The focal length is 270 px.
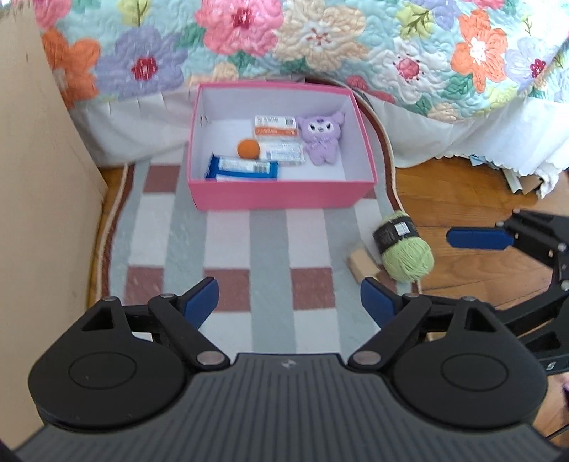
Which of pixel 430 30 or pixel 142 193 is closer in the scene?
pixel 430 30

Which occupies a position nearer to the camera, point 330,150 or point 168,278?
point 168,278

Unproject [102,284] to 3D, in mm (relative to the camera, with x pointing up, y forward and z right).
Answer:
(-98, 358, -303)

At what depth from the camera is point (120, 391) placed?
0.146 ft

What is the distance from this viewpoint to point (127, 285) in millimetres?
367

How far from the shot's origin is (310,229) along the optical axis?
18.40 inches

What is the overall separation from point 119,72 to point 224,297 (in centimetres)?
40.8

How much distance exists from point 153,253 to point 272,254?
0.200 meters

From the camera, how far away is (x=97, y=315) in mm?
76

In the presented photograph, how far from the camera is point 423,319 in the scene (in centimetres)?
7.8

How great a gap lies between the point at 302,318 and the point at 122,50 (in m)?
0.513

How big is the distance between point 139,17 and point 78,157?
0.784 ft

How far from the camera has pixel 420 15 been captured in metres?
0.266

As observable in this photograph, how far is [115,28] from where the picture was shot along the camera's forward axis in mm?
249

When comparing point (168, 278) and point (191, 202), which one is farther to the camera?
point (191, 202)

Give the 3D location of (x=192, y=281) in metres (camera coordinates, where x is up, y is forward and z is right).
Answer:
(-0.089, 0.391, -0.144)

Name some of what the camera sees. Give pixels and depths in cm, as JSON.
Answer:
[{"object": "floral quilt", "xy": [320, 39], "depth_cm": 35.1}, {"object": "small wooden block", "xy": [361, 264], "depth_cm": 41.9}, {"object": "blue packet", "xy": [244, 168], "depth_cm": 46.0}, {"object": "striped rug", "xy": [270, 248], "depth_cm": 43.8}, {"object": "white bed skirt", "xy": [444, 134], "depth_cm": 46.5}, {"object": "pink box", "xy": [284, 193], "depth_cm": 41.0}]

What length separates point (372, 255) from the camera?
0.463 meters
